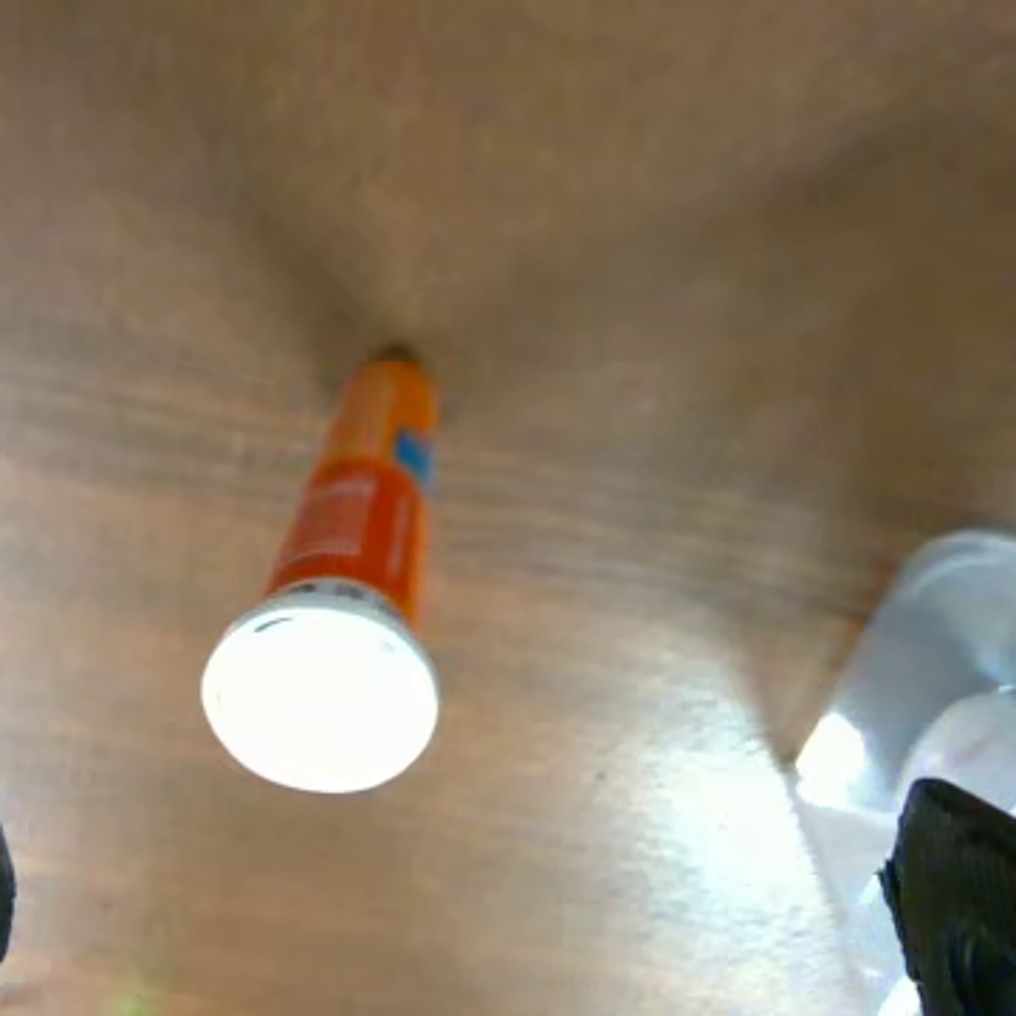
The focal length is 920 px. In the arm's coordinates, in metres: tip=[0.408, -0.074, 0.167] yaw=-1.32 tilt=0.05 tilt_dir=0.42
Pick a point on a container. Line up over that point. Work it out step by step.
Container: at (323, 681)
Spot straight below the gripper: (464, 377)
Error right in the picture ≈ -0.020 m
Error up in the picture ≈ -0.008 m
Picture right, in the arm's axes = (cos(yaw), sin(yaw)) = (cos(-1.32), sin(-1.32)) = (0.248, -0.969)
Picture up, in the arm's axes = (-sin(yaw), cos(yaw)) = (0.969, 0.248)
Move = error right × picture right + error up × picture up = -0.020 × (0.248, -0.969) + (-0.008) × (0.969, 0.248) = (-0.013, 0.017) m
Target = tip + move = (0.408, -0.074) + (-0.013, 0.017) = (0.395, -0.057) m
Length of the move = √((-0.013)² + 0.017²) = 0.021 m
Lined up to begin with (within 0.02 m)? 0.021 ≥ 0.02, so no
